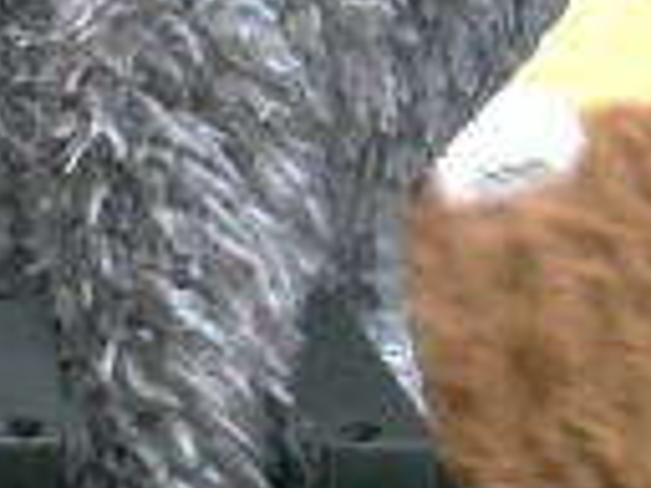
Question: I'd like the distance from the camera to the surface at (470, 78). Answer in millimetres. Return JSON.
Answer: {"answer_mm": 136}

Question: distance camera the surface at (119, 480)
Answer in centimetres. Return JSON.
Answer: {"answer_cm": 8.5}

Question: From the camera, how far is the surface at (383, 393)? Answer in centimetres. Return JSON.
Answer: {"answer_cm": 9.1}

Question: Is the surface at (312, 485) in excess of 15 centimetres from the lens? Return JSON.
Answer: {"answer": false}

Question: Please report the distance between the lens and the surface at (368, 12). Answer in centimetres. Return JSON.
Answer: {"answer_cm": 11.7}

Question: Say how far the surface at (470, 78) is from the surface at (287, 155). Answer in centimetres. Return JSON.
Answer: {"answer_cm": 4.0}

